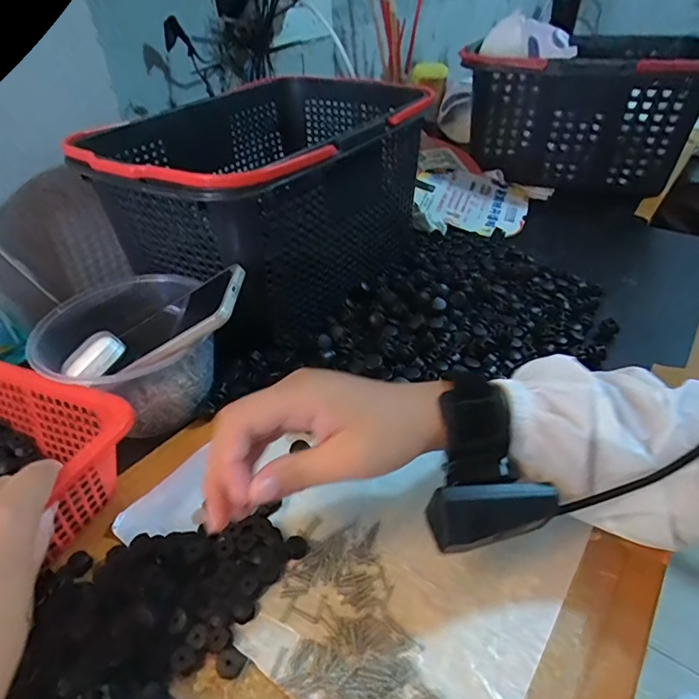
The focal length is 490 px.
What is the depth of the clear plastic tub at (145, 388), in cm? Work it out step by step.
Edges: (25, 353), (214, 353)
Physical span: about 16.0 cm
Apparent span = 214 - 25 = 189 px
Depth = focal length * physical span / apparent span = 490 * 16.0 / 189 = 41.5 cm
